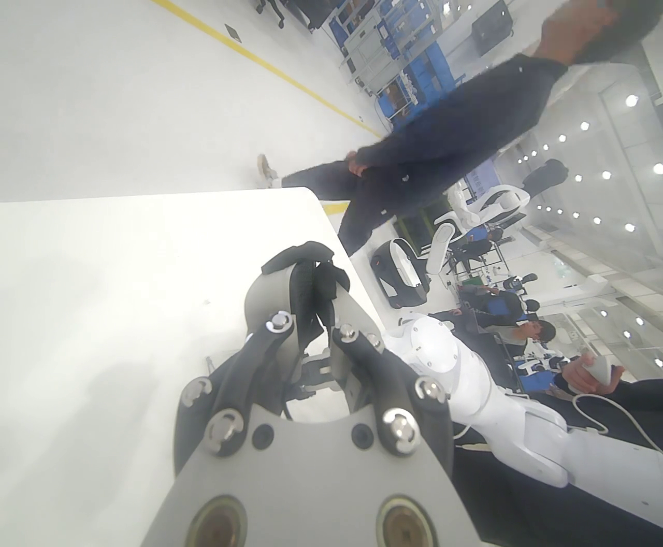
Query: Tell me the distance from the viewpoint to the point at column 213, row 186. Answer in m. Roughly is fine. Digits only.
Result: 1.3
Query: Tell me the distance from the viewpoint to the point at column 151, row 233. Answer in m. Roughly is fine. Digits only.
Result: 0.3
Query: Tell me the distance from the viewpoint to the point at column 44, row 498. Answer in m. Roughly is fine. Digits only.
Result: 0.2
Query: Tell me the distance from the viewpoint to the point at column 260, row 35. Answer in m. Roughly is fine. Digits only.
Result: 2.3
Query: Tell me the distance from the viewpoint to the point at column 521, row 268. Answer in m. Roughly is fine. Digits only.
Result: 5.8
